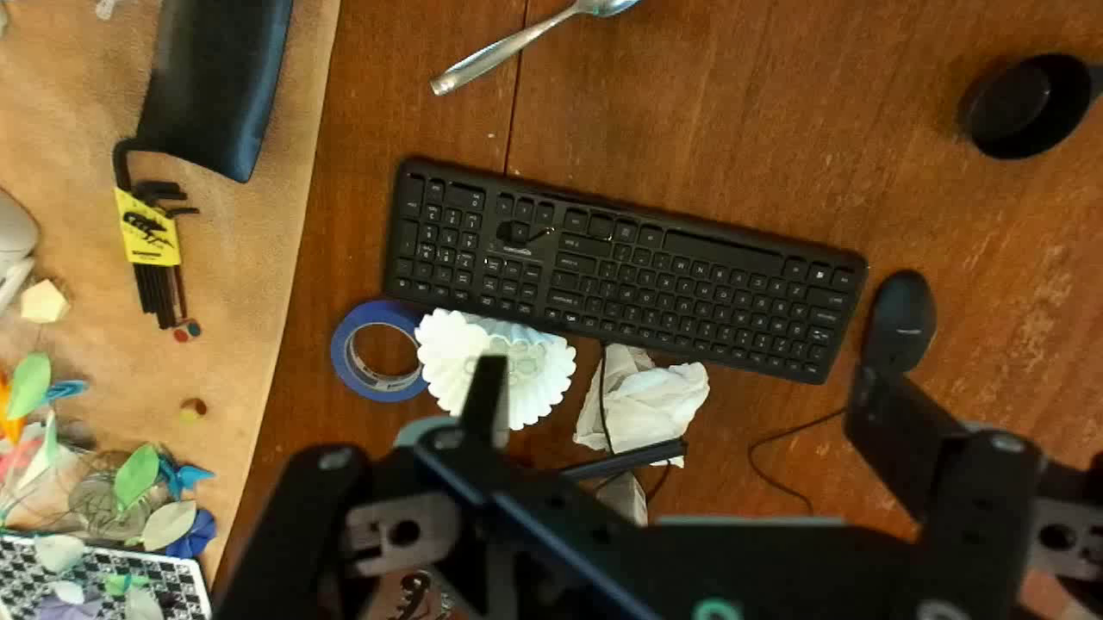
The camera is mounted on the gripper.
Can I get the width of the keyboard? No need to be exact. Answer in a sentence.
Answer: It measures about 13 centimetres.
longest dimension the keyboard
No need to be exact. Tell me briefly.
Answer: Roughly 45 centimetres.
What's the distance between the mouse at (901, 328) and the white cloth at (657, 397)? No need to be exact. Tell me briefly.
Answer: Estimated: 24 centimetres.
